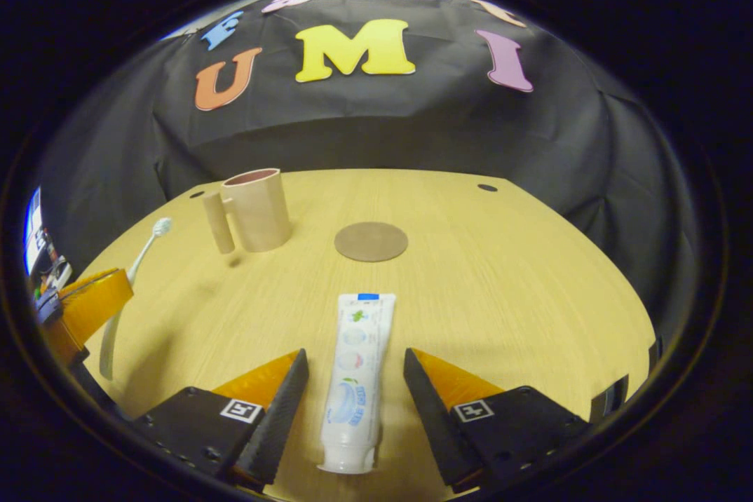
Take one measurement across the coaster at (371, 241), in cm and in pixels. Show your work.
Actual size ≈ 9.4 cm
Edge pixels: (334, 242), (408, 242)
Size in pixels = 408 − 334 = 74 px
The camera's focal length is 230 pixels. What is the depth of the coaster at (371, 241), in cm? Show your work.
Distance from the camera = focal length × actual size ÷ size in pixels = 230 × 9.4 ÷ 74 = 29.2 cm
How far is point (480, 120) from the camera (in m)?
0.456
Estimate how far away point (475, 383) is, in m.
0.088
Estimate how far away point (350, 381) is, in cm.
12.5
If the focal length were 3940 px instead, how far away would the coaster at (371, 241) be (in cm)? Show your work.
Distance from the camera = focal length × actual size ÷ size in pixels = 3940 × 9.4 ÷ 74 = 500.5 cm
